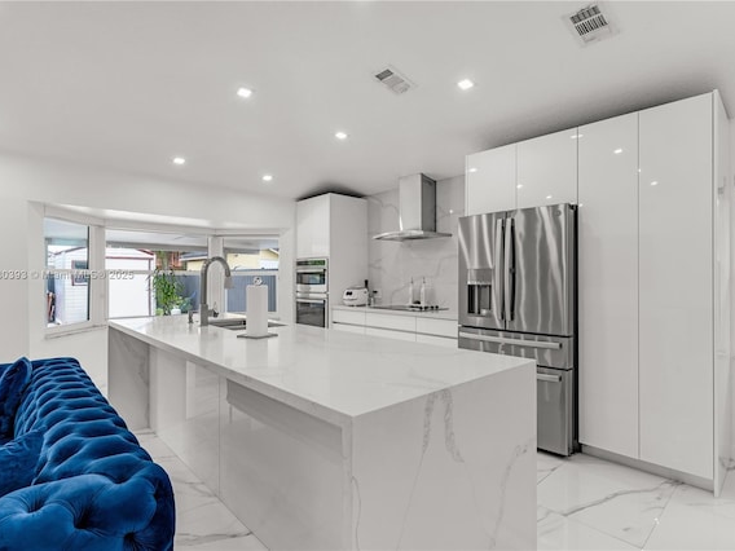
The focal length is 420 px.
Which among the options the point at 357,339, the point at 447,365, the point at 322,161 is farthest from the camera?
the point at 322,161

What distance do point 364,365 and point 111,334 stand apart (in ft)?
7.66

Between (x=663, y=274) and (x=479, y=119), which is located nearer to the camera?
(x=663, y=274)

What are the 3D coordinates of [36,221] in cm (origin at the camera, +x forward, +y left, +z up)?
(374, 287, 47)

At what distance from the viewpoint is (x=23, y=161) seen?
3.64m

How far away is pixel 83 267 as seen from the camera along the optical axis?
14.8 ft

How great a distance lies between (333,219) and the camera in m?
5.03

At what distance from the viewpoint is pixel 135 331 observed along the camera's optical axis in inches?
95.2

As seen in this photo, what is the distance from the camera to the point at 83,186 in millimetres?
3935

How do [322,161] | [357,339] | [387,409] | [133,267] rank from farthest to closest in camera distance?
[133,267] → [322,161] → [357,339] → [387,409]

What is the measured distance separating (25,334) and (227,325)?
2.13 meters

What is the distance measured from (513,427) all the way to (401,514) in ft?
1.82

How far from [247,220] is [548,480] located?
409 centimetres

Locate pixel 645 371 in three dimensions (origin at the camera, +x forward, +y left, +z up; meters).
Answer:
(2.54, -1.73, -0.60)

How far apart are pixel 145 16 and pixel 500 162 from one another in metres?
2.45

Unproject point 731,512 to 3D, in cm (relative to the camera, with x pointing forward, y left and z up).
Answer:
(212, -191, -124)

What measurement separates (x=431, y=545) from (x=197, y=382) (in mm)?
1556

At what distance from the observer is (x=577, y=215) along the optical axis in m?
2.84

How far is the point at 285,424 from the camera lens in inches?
57.7

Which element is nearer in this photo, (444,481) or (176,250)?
(444,481)

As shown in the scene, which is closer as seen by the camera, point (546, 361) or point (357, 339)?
point (357, 339)

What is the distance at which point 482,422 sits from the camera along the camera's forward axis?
51.7 inches

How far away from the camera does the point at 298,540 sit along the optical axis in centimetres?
144
